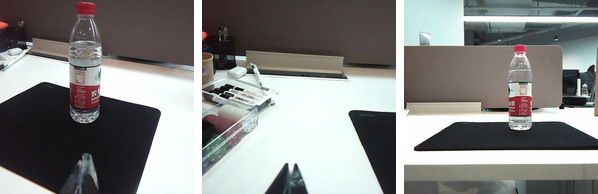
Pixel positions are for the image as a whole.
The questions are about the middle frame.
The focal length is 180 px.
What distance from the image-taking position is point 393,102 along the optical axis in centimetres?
49.6

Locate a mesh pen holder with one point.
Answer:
(223, 51)

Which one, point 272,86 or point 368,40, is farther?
point 368,40

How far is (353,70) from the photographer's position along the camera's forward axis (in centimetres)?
72.1

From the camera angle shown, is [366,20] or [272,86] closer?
[272,86]

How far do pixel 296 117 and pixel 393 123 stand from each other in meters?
0.217

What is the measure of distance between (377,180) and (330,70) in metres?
0.496

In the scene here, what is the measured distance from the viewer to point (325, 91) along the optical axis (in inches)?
21.26

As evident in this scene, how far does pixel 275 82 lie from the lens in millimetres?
581

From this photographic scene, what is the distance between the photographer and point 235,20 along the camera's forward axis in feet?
2.177

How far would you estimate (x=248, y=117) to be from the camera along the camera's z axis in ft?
1.125

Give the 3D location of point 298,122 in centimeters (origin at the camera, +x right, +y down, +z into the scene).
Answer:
(-0.1, 5.5, 39.7)

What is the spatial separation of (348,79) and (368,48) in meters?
0.178

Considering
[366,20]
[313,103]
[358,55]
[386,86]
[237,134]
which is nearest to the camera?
[237,134]

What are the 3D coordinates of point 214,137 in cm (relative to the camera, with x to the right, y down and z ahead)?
(-13.1, 6.3, 29.3)

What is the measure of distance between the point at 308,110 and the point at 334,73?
289 mm

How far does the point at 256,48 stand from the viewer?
2.346 ft

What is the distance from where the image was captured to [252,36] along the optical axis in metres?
0.692
